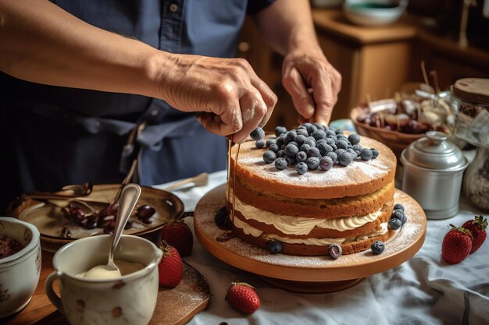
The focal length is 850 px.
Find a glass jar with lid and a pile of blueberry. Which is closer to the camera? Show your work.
Glass jar with lid: pixel (474, 134), depth ≈ 126.0 cm
Pile of blueberry: pixel (311, 148), depth ≈ 110.2 cm
Compare the depths: 110.2 < 126.0
Closer: pile of blueberry
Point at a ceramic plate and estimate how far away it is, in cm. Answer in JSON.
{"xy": [98, 201], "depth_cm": 120.3}
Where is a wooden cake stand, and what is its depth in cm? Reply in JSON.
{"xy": [308, 266], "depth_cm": 103.3}
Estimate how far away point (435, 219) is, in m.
1.24
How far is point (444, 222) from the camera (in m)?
1.24
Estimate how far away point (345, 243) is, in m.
1.08
